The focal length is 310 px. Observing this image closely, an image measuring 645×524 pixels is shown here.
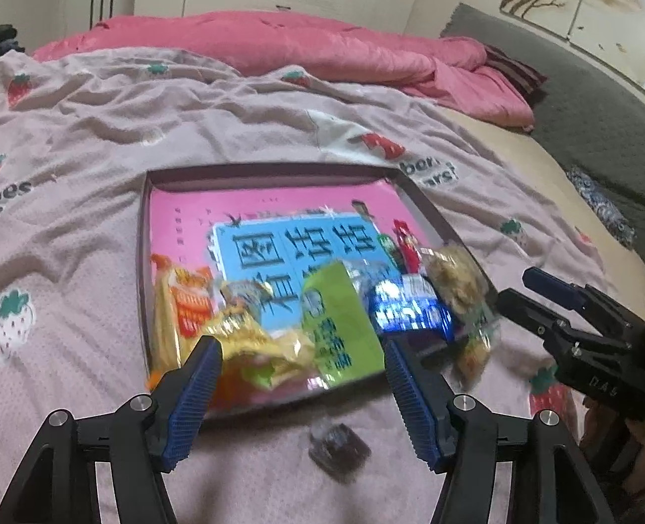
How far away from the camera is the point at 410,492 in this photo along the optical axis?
6.28 inches

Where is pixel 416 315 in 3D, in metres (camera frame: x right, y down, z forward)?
(0.070, 0.040, 0.220)

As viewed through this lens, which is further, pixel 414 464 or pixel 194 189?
pixel 194 189

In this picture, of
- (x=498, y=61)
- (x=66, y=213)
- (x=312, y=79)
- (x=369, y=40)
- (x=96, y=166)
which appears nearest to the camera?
(x=66, y=213)

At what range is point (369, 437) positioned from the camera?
184 millimetres

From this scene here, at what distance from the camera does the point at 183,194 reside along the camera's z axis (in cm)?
27.4

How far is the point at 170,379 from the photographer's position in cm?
8.2

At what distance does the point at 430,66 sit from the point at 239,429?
1114mm

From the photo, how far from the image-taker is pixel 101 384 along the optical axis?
0.472 ft

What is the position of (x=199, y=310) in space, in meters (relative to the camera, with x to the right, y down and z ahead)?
(-0.071, 0.028, 0.168)

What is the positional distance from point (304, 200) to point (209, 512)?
0.293 m

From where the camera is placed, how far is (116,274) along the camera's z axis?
202 mm

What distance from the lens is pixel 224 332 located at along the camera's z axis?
13.2cm

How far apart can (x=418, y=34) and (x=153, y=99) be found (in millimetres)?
2894

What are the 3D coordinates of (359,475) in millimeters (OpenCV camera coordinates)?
(26, 138, 163)

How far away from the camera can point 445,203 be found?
0.389 metres

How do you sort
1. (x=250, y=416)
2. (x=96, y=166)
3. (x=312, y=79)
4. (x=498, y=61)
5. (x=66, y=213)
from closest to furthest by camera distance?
(x=250, y=416) < (x=66, y=213) < (x=96, y=166) < (x=312, y=79) < (x=498, y=61)

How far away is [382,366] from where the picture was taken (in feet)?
0.636

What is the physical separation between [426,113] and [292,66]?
0.997 ft

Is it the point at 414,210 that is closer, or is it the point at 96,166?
the point at 96,166

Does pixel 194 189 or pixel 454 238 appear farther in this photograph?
pixel 454 238

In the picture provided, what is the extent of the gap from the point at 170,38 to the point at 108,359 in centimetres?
64.2

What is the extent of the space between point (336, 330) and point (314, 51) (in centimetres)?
68.8
